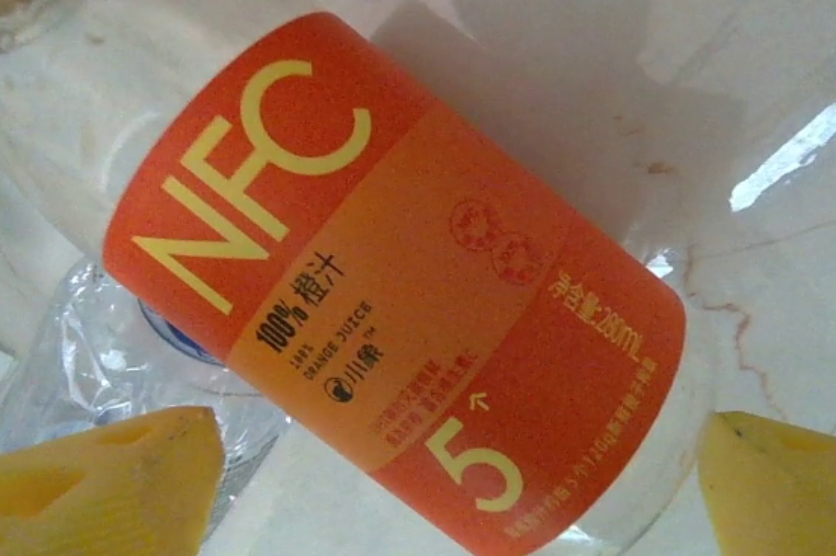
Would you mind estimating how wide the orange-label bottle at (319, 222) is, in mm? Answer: 49mm.
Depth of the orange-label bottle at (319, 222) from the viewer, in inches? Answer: 3.0in.
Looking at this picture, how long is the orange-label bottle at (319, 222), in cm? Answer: 7.5cm.
